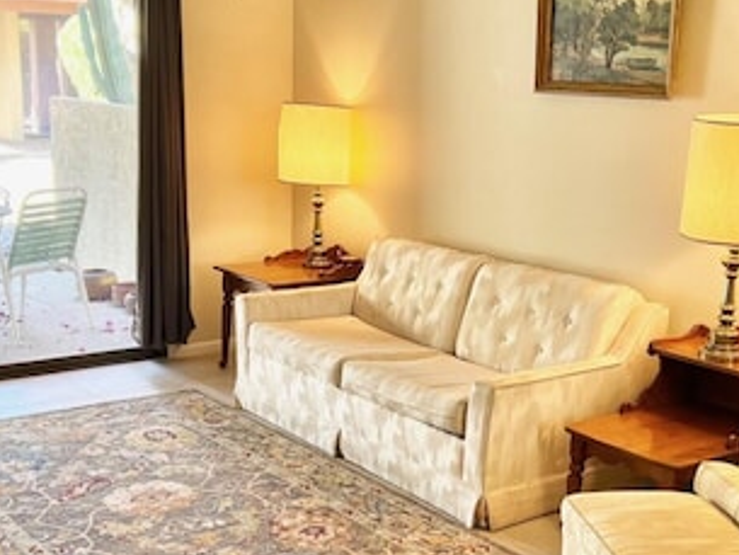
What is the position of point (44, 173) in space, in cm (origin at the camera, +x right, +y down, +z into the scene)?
(-167, -53, 589)

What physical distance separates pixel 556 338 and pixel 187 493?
1.51m

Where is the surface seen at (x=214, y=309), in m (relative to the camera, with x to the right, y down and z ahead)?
(-0.86, 0.18, 6.30)

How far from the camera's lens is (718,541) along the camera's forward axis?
289 centimetres

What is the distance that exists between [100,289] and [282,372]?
1716 mm

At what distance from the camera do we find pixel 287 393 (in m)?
4.86

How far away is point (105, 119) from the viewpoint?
5983 millimetres

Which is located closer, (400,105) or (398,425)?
(398,425)

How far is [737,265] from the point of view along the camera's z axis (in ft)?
12.5

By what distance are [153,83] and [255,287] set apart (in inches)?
45.4

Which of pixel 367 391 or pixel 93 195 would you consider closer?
pixel 367 391

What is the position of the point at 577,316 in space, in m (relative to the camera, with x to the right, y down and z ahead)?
(0.79, 0.15, 4.29)

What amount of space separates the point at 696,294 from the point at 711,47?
89cm

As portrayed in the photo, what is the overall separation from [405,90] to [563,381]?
2.04 metres

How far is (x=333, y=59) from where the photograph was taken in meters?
6.00

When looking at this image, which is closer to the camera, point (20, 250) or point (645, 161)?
point (645, 161)

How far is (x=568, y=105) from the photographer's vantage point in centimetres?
467

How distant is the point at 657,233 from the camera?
14.3 ft

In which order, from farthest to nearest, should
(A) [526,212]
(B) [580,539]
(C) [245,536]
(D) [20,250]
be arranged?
1. (D) [20,250]
2. (A) [526,212]
3. (C) [245,536]
4. (B) [580,539]

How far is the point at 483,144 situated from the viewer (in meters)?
5.12

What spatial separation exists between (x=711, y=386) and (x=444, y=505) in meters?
1.06

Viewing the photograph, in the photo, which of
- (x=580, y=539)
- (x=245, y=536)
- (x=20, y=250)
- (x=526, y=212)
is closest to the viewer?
(x=580, y=539)

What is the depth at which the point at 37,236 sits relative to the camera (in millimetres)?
5917
